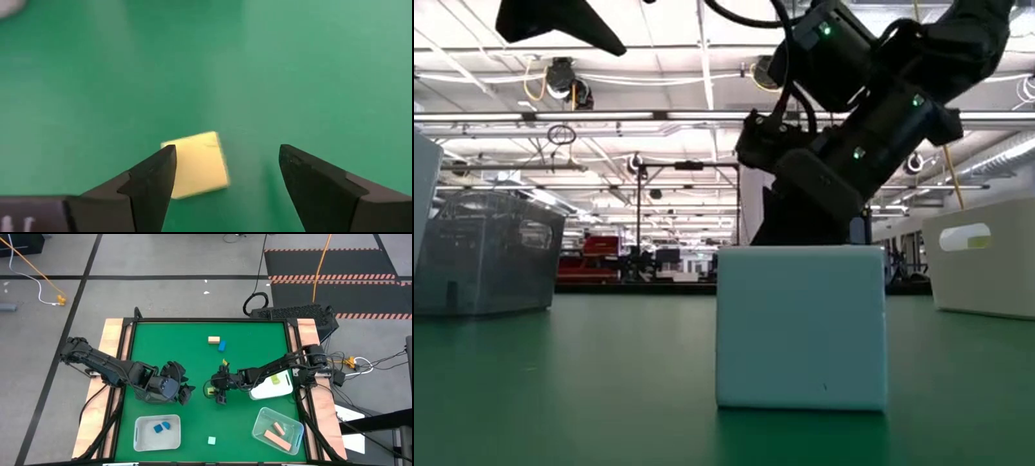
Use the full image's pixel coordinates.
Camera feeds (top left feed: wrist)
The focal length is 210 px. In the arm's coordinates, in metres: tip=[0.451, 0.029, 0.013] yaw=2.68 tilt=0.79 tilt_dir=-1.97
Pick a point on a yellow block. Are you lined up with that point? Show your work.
Yellow block: pixel (192, 164)
Spot straight below the gripper: (226, 159)
Error right in the image ≈ -0.018 m
Error up in the image ≈ -0.006 m
Image right, in the arm's axes = (cos(yaw), sin(yaw)) = (cos(2.68), sin(2.68)) = (-0.895, 0.445)
Image up, in the arm's axes = (-sin(yaw), cos(yaw)) = (-0.445, -0.895)
Move = error right * image right + error up * image up = -0.018 * (-0.895, 0.445) + (-0.006) * (-0.445, -0.895) = (0.019, -0.003) m
Target = tip + move = (0.451, 0.029) + (0.019, -0.003) = (0.470, 0.026) m
Distance to move = sqrt(0.019^2 + (-0.003)^2) = 0.019 m
Lined up (within 0.02 m)? 0.019 < 0.02, so yes
